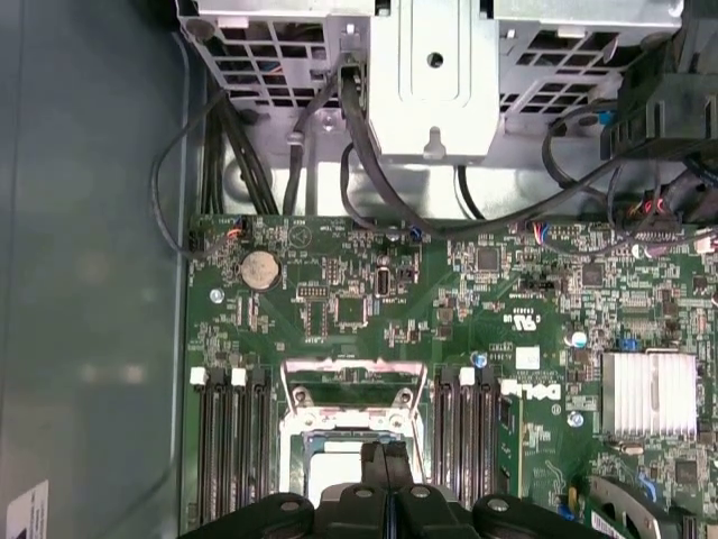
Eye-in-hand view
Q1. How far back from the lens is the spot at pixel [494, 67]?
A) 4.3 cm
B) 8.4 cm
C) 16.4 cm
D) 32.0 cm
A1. C) 16.4 cm

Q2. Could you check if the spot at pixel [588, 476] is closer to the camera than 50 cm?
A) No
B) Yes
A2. B) Yes

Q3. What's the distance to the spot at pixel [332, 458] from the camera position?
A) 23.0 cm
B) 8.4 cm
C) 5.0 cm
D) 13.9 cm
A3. A) 23.0 cm

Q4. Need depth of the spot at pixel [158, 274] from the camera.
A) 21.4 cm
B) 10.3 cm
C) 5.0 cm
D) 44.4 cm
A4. A) 21.4 cm

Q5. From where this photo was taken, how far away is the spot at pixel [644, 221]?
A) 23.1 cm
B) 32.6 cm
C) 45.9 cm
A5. A) 23.1 cm

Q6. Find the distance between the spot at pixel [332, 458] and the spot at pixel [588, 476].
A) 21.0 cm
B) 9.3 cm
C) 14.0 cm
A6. C) 14.0 cm

